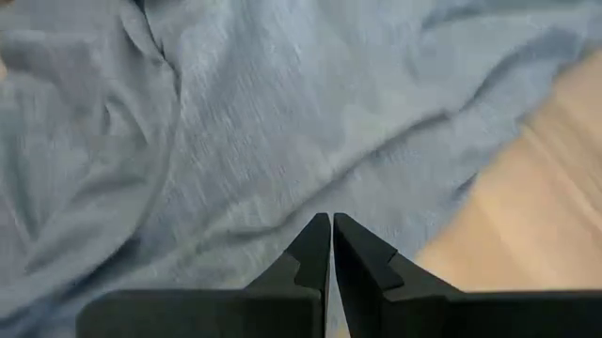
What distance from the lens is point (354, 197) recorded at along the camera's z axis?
168 millimetres

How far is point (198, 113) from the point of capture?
172 mm

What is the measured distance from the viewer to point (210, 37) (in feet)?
0.60

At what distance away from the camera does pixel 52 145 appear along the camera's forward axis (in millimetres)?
170

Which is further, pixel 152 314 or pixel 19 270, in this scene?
pixel 19 270

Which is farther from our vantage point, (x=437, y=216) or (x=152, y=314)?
(x=437, y=216)

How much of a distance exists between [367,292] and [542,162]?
175 mm

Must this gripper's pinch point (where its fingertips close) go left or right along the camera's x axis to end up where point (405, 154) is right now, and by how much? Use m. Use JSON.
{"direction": "right", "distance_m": 0.050}

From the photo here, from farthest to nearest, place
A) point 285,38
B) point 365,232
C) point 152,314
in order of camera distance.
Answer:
point 285,38, point 365,232, point 152,314

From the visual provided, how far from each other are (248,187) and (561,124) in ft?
0.65

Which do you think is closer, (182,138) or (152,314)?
(152,314)

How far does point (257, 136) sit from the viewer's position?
6.91 inches

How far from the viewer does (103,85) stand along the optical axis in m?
0.18

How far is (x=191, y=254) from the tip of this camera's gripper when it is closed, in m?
0.08

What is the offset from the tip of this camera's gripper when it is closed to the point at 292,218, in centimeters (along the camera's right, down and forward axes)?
(-1.6, 0.5, 5.3)

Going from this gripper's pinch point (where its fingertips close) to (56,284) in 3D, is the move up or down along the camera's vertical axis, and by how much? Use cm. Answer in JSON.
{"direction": "down", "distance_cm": 3.3}

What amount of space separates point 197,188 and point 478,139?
0.17 metres

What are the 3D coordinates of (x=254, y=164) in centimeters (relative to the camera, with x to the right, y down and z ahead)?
(-2.7, -0.4, 17.0)

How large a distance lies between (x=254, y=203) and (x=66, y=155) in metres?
0.11

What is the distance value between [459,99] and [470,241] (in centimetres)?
8.9

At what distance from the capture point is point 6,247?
14.7 centimetres

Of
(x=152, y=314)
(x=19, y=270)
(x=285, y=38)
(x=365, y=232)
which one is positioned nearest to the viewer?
(x=152, y=314)

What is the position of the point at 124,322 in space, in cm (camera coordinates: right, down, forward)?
(-2.1, 1.8, 3.6)

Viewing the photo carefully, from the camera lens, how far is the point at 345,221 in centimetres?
9.6

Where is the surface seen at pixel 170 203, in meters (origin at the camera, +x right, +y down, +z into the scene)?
(-0.069, 0.016, 0.158)

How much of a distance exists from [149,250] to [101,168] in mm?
53

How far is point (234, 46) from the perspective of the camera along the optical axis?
7.30 inches
